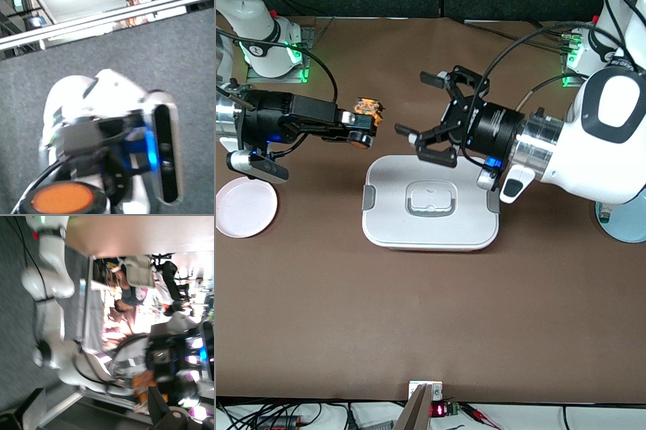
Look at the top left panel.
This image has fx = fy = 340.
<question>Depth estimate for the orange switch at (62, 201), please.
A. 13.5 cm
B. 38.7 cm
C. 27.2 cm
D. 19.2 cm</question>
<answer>A.</answer>
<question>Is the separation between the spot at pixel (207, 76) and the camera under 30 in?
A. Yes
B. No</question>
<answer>B.</answer>
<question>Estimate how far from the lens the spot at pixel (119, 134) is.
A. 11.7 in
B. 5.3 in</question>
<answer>A.</answer>
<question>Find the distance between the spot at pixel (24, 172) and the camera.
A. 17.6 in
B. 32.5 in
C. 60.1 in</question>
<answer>C.</answer>
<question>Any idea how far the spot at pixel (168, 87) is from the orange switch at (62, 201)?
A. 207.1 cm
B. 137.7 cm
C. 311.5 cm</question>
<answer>B.</answer>
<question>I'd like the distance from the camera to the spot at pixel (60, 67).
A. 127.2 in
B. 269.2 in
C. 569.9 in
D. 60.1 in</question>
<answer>D.</answer>
